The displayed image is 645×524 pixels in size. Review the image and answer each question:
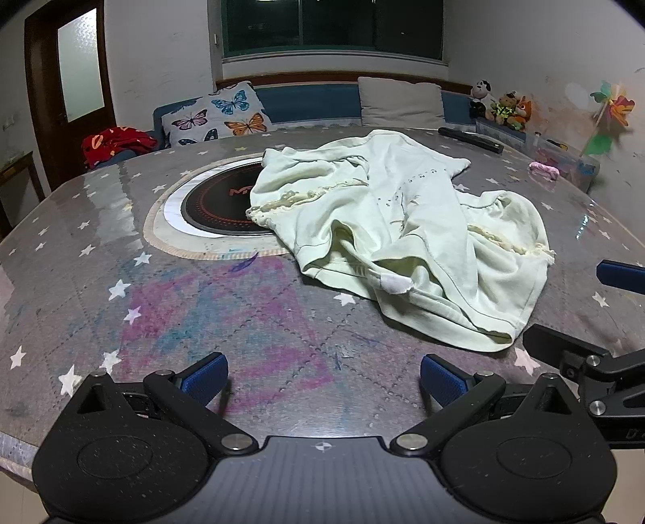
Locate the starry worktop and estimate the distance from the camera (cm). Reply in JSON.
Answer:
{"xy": [201, 323], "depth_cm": 19.3}

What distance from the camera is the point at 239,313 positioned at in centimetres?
20.0

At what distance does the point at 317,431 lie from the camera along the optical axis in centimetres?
13.8

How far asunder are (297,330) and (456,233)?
0.447 feet

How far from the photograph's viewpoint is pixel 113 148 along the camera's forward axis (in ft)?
3.835

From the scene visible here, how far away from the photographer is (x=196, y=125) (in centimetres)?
142.8

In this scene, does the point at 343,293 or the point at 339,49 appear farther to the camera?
the point at 339,49

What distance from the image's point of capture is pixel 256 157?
0.471 meters

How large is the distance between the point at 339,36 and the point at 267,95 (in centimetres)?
120.2

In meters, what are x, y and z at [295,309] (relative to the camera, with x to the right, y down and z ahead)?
(-0.020, 0.018, 0.203)

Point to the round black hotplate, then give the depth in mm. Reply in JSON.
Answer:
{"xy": [217, 206], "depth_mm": 335}

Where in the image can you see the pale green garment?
(403,226)

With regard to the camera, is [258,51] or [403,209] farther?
[258,51]

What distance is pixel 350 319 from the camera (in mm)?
196

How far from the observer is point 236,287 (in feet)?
0.724

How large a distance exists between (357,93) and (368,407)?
2055 millimetres

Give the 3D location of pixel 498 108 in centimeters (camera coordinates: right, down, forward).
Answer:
(124.7, -125.8, 161.8)

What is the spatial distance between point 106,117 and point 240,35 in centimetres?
134.5

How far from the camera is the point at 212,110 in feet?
4.778

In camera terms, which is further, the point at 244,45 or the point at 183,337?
the point at 244,45
